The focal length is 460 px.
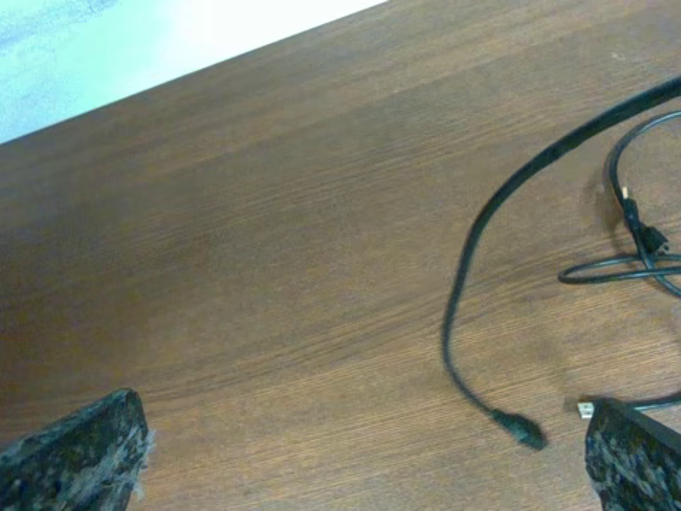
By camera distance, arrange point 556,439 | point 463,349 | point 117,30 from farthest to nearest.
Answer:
point 117,30
point 463,349
point 556,439

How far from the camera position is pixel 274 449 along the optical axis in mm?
417

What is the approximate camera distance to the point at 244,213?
0.52 meters

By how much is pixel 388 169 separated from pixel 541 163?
15.5 cm

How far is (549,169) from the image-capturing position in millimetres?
438

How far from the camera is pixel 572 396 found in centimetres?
36.3

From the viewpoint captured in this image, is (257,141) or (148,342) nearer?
(148,342)

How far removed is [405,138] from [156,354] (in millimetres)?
345

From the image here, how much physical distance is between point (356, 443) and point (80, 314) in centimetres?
34.4

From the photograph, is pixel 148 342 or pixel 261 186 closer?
pixel 148 342

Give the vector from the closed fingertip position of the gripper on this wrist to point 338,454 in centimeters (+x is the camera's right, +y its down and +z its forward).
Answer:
(-0.8, 13.9, 30.4)

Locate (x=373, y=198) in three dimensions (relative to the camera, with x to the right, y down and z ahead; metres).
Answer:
(0.036, -0.060, 0.482)

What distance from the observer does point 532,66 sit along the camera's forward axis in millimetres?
487

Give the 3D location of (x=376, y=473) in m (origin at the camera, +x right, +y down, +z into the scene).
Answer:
(0.031, 0.184, 0.385)

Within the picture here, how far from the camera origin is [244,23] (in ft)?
1.91

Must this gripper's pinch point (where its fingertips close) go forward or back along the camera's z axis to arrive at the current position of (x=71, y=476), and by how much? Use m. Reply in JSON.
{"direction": "back", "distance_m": 0.020}

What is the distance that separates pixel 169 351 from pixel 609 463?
461mm

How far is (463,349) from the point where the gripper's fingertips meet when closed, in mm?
327

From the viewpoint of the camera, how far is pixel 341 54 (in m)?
0.57

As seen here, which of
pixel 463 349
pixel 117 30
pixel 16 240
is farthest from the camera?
pixel 16 240

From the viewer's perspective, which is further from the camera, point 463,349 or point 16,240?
point 16,240

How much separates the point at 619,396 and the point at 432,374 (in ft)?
0.50

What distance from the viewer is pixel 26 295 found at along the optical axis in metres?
0.56

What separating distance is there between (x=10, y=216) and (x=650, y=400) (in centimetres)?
74.1

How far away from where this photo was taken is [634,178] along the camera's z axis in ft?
1.35

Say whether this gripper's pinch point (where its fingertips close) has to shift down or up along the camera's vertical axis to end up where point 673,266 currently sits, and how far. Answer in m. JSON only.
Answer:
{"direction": "up", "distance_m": 0.025}

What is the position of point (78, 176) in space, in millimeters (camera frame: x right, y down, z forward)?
(-333, -101, 612)
